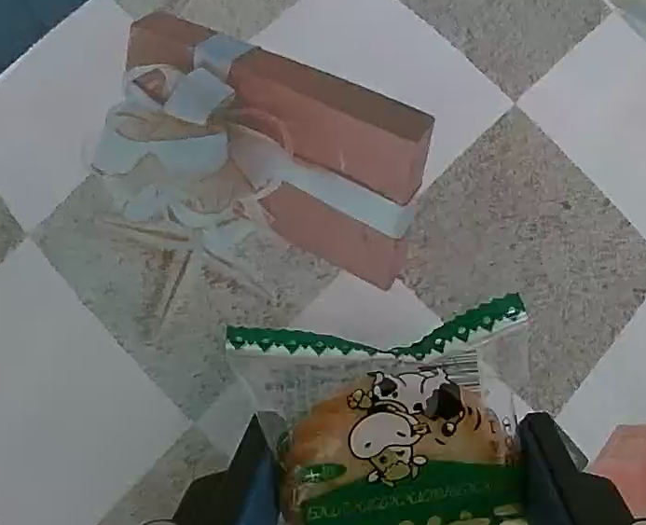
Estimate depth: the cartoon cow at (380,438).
4.0 inches
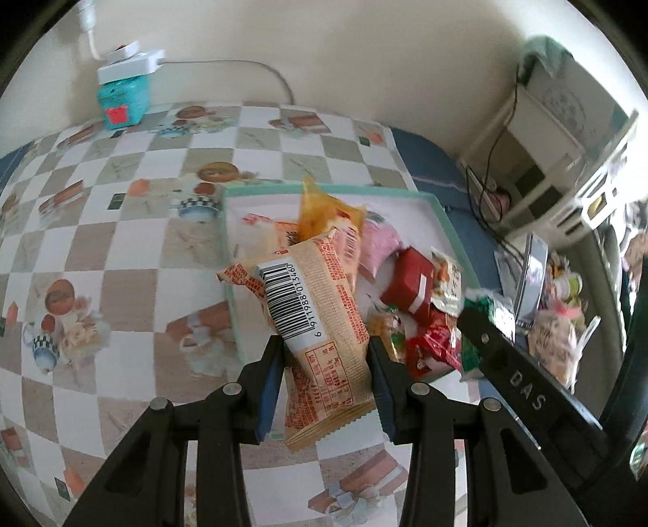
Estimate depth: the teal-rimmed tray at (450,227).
12.3 inches
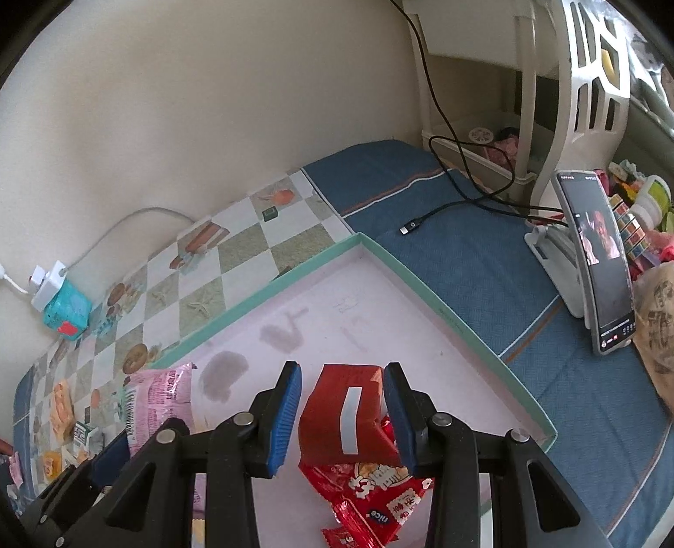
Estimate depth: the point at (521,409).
5.1 inches
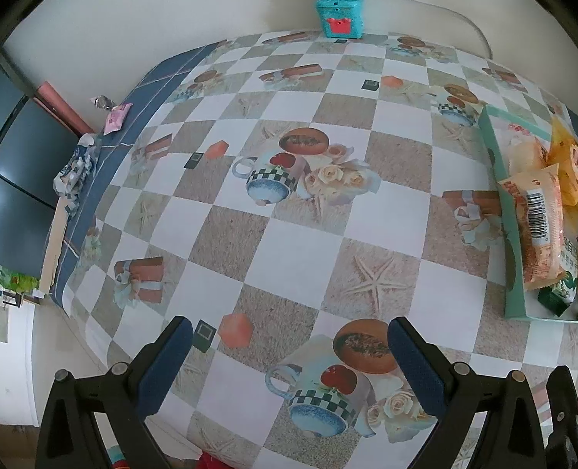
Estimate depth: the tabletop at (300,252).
7.4 inches
